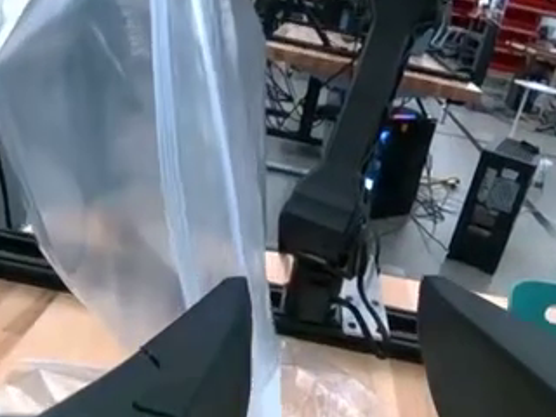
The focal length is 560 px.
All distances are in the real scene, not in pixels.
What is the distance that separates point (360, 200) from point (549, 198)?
3.518 m

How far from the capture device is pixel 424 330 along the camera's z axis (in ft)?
0.335

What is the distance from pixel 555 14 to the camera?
468.4 cm

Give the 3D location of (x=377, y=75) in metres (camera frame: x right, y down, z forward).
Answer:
(0.096, -0.128, 0.545)

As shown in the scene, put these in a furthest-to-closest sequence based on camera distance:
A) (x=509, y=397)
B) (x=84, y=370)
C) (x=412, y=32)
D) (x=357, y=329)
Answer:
(x=357, y=329), (x=412, y=32), (x=84, y=370), (x=509, y=397)

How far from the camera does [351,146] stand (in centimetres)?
55.9

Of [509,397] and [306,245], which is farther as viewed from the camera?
[306,245]

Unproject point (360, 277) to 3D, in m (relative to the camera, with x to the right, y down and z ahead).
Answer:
(0.085, 0.071, 0.580)

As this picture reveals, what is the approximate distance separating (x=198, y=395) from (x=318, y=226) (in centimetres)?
48.8

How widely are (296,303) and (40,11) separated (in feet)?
1.465

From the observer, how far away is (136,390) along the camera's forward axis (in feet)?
0.209

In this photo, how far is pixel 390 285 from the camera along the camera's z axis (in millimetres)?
740

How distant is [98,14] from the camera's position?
7.22 inches

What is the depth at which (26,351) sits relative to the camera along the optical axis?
0.500m

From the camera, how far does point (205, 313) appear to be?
0.086 m

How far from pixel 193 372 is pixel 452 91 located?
2.101m

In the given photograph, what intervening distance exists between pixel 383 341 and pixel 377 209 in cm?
245.3

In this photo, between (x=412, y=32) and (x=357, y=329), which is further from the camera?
(x=357, y=329)

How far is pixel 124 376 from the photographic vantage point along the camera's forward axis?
67mm

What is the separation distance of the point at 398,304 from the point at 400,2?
0.357 metres

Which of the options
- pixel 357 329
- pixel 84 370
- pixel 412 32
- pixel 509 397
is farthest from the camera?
pixel 357 329

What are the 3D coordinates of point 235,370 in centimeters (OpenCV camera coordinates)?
(-0.6, 2.5, 8.5)
